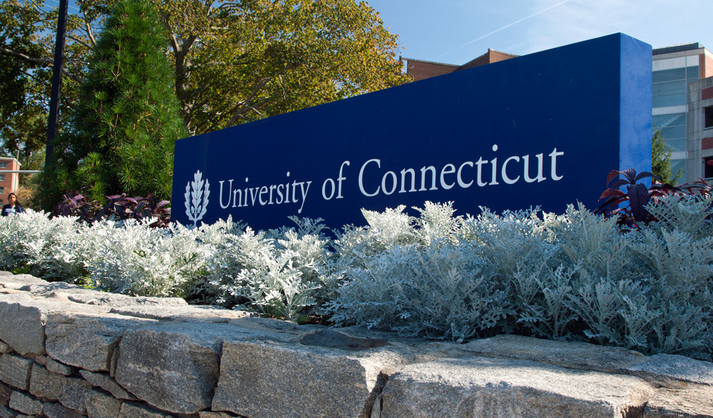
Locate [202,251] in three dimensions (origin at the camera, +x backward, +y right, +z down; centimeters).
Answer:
(-327, -100, 28)

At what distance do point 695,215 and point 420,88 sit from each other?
77.9 inches

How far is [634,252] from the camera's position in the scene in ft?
6.23

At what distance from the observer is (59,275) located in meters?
4.23

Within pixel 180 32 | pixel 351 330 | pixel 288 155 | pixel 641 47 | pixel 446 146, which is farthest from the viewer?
pixel 180 32

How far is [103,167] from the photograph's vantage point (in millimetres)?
7156

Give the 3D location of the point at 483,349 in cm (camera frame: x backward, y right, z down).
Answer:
(-165, 42, 46)

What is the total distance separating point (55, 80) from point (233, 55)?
751 centimetres

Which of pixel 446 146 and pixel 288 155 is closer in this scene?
pixel 446 146

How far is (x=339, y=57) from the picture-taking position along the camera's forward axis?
14.9 meters

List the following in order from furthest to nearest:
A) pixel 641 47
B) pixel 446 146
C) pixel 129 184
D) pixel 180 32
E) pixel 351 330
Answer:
1. pixel 180 32
2. pixel 129 184
3. pixel 446 146
4. pixel 641 47
5. pixel 351 330

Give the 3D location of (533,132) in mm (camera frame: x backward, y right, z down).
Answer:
(-2912, 1022, -440)

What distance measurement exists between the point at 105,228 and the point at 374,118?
230 cm

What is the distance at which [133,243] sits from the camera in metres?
3.28

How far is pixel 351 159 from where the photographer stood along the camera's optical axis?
12.7 ft

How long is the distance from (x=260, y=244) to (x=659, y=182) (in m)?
2.28

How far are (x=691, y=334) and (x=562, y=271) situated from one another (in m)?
0.45

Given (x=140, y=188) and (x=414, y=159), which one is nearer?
(x=414, y=159)

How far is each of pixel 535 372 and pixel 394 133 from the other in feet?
8.09

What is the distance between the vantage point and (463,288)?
181 cm

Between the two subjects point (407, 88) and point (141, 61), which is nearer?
point (407, 88)

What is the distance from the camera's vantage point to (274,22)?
583 inches

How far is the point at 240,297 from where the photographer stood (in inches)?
121
